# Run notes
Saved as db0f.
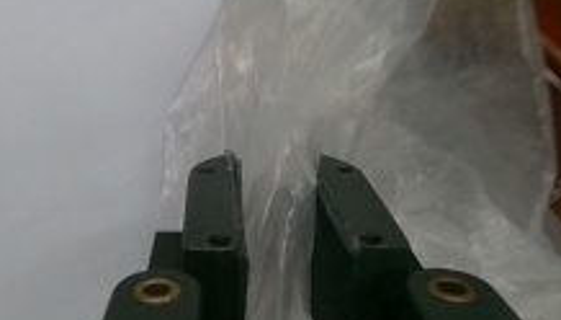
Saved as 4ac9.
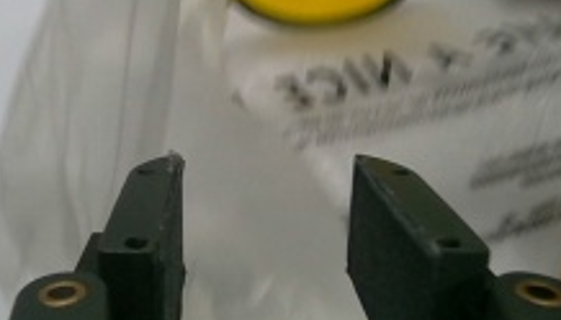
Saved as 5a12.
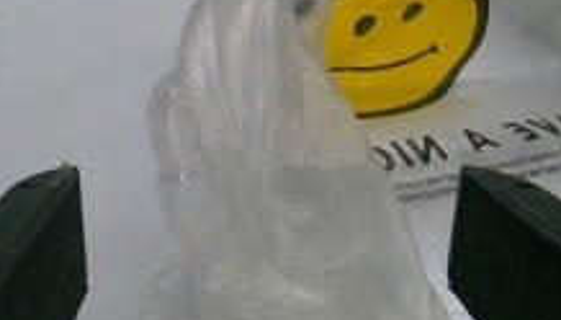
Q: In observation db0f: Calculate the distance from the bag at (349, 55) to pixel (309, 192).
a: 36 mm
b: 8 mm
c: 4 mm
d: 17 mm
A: a: 36 mm
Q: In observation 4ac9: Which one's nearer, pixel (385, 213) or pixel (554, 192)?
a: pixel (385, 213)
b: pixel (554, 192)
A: a: pixel (385, 213)
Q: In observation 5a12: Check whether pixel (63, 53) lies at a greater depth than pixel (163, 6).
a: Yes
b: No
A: b: No
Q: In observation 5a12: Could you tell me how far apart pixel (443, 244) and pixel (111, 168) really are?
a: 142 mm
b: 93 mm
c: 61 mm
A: a: 142 mm
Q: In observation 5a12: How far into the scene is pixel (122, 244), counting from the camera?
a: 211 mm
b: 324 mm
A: a: 211 mm
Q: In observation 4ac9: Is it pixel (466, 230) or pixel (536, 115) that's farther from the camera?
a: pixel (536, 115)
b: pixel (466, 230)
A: a: pixel (536, 115)
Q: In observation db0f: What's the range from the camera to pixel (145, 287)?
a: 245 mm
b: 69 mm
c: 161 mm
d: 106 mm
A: b: 69 mm
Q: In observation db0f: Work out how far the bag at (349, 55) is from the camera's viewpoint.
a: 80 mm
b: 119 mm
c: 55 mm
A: b: 119 mm
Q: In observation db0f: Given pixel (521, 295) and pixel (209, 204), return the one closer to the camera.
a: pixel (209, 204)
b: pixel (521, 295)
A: a: pixel (209, 204)
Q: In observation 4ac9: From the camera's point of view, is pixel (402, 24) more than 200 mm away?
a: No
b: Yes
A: b: Yes
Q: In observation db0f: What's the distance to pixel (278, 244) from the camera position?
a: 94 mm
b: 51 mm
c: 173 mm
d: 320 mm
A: a: 94 mm
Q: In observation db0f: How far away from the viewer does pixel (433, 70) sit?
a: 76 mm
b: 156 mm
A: b: 156 mm
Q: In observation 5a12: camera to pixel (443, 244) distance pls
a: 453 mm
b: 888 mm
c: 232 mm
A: c: 232 mm
